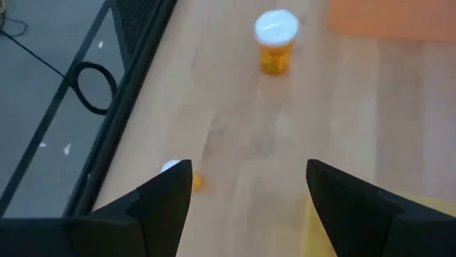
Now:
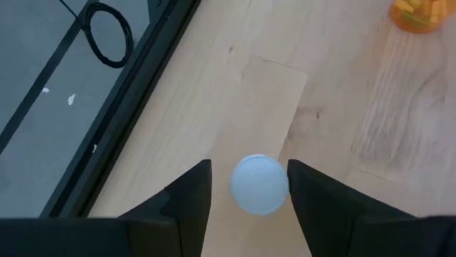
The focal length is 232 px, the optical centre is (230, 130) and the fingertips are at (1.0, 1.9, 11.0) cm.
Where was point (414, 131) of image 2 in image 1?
[275, 134]
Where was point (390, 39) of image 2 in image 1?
[261, 82]
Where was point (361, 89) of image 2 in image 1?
[246, 114]
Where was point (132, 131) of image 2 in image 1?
[112, 160]
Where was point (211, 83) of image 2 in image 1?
[156, 126]
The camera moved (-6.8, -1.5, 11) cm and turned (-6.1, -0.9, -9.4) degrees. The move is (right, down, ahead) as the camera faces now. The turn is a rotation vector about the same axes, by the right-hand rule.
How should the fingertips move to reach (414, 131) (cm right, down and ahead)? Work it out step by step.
Match in image 1: (275, 134)
Lens distortion: small
With the camera's turn undone = (275, 134) rotated by (6.1, 0.9, 9.4) degrees = (280, 117)
Shift in x = 280 - 414 = -134 px
Pixels from centre = 280 - 230 = 50 px
Depth = (focal length * move right - pixels from centre * move ahead) / shift = (232 * (-6.8) - 50 * 11) / (-134) = (-1577.6 - 550) / (-134) = -2127.6 / (-134) = 15.9 cm
Right of the camera ≈ 12.8 cm
Down from the camera ≈ 0.1 cm
Offset = (right, down, depth) - fingertips = (12.8, 0.1, 15.9) - (1.0, 1.9, 11.0) = (11.8, -1.8, 4.9) cm
Between the fingers? no
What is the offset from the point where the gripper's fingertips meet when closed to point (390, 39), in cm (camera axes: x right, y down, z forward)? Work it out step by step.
Match in image 1: (261, 82)
Lens distortion: small
With the camera's turn undone = (261, 82) rotated by (6.1, 0.9, 9.4) degrees = (275, 62)
Shift in x = 275 - 390 = -115 px
Pixels from centre = 275 - 230 = 45 px
Depth = (focal length * move right - pixels from centre * move ahead) / shift = (232 * (-6.8) - 45 * 11) / (-115) = (-1577.6 - 495) / (-115) = -2072.6 / (-115) = 18.0 cm
Right of the camera ≈ 12.6 cm
Down from the camera ≈ -7.2 cm
Offset = (right, down, depth) - fingertips = (12.6, -7.2, 18.0) - (1.0, 1.9, 11.0) = (11.6, -9.1, 7.0) cm
Between the fingers? no
